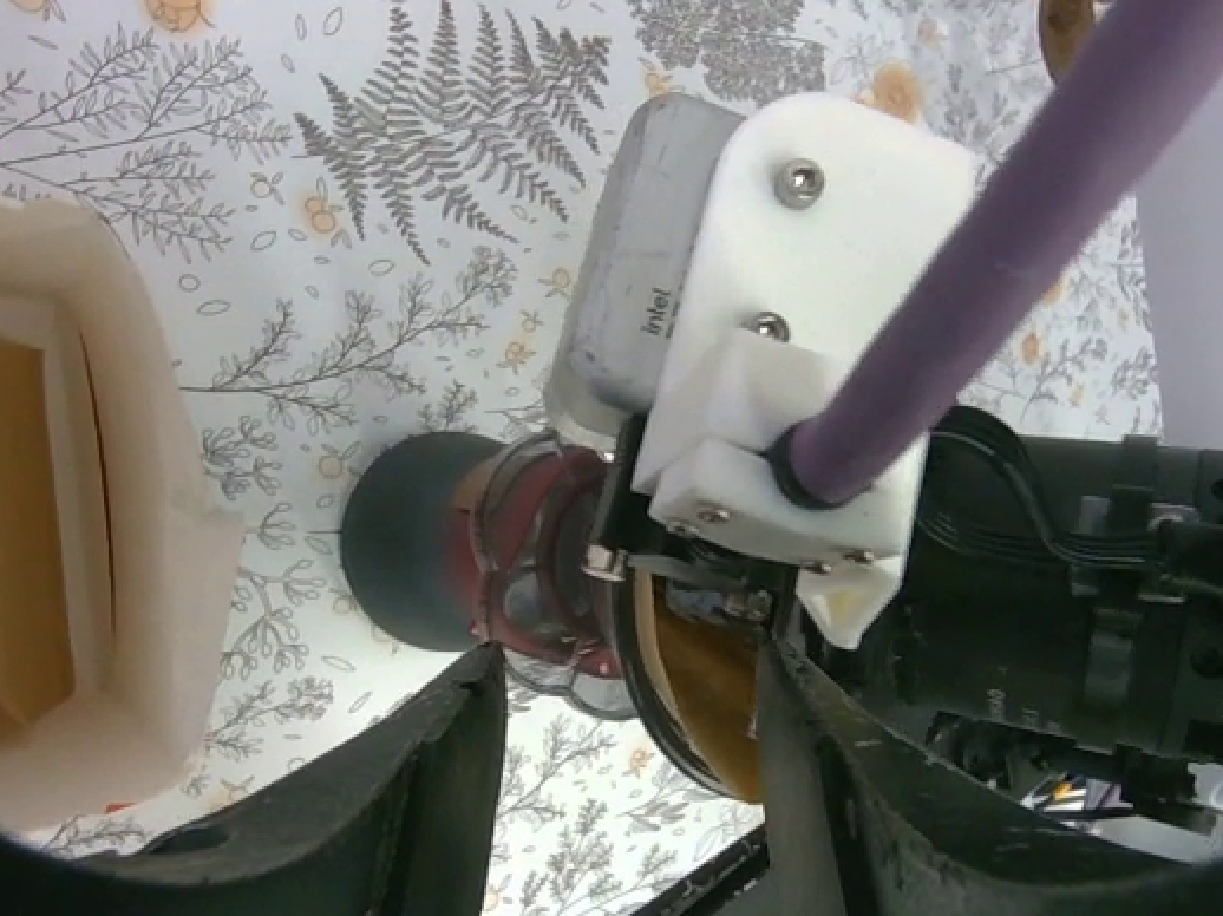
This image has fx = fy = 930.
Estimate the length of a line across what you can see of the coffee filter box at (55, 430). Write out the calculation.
Real size ≈ 13.6 cm
Edges: (55, 204), (55, 822)
Size in pixels = 822 - 204 = 618 px
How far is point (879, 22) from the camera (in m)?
0.53
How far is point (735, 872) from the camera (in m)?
0.50
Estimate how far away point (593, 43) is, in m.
0.42
